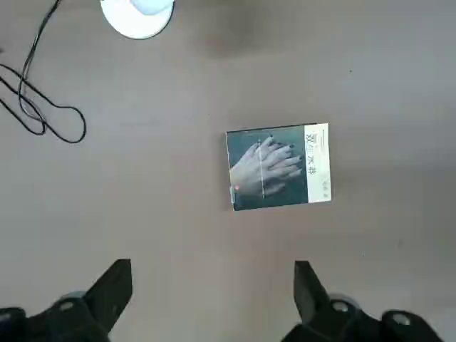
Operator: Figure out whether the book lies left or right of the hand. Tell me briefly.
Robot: Right.
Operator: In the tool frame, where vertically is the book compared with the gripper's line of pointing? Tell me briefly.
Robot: Should be 0.4 inches up.
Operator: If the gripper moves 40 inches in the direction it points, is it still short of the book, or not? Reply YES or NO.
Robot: NO
